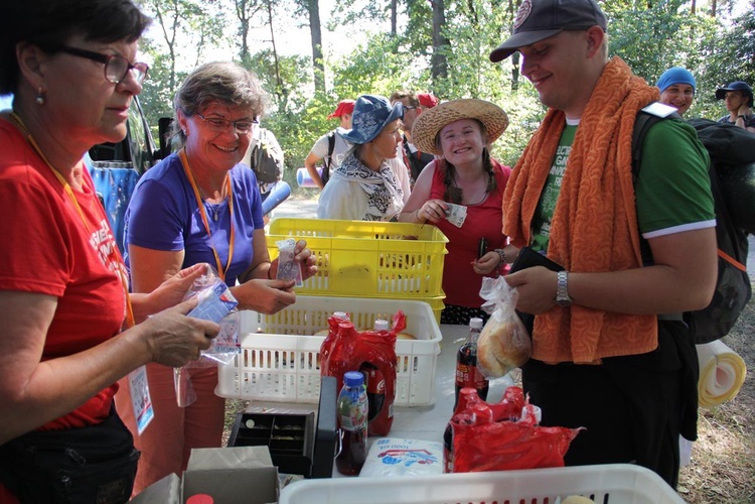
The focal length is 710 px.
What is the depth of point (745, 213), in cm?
177.6
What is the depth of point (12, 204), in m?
1.109
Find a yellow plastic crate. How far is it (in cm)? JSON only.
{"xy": [367, 258], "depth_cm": 205.0}
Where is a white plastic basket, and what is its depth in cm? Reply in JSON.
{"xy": [298, 350], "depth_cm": 167.5}
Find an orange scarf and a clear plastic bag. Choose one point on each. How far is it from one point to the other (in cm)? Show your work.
Orange scarf: pixel (588, 218), depth ~ 145.4 cm
Clear plastic bag: pixel (219, 345), depth ~ 156.3 cm
Offset across the image ~ 82.0 cm
Depth offset = 156.3 - 145.4 = 10.9 cm
Total distance = sqrt(offset across the image**2 + depth offset**2) = sqrt(82.0**2 + 10.9**2) = 82.7 cm
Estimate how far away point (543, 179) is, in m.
1.674
